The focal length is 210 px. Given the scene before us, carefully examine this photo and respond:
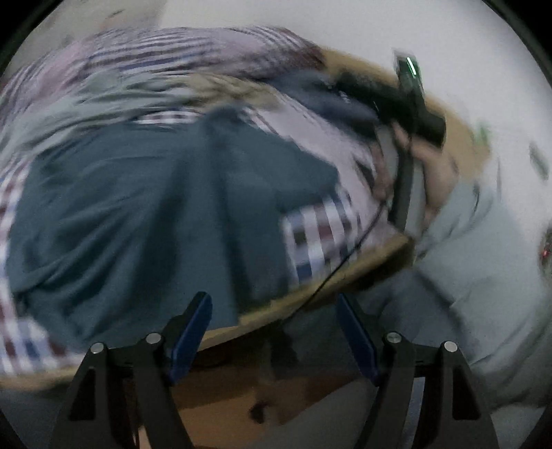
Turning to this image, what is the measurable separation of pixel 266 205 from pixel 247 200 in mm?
28

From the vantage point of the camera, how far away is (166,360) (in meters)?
0.063

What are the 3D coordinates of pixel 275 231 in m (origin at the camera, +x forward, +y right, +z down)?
(0.284, 0.005, -0.010)

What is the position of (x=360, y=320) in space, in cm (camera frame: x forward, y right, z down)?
(8.5, 4.0, 3.7)

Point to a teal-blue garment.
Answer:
[145,207]

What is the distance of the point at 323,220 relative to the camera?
33.1 centimetres

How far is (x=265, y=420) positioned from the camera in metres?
0.412

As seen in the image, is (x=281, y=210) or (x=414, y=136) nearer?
(x=414, y=136)

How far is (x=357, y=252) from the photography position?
1.288 ft

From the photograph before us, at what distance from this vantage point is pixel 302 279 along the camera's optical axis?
30.1 cm

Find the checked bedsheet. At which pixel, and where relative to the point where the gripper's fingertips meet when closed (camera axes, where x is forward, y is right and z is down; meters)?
(320, 235), offset (0.190, 0.075, -0.040)

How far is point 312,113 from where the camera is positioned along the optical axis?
799 mm

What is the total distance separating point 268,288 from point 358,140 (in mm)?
666

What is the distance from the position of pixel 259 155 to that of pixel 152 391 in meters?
0.376

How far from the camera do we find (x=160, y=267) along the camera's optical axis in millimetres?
195

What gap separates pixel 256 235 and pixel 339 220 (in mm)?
159

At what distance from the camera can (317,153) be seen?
0.498m

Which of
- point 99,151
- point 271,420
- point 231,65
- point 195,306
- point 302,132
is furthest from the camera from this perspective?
point 231,65

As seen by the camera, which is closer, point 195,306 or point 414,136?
point 195,306
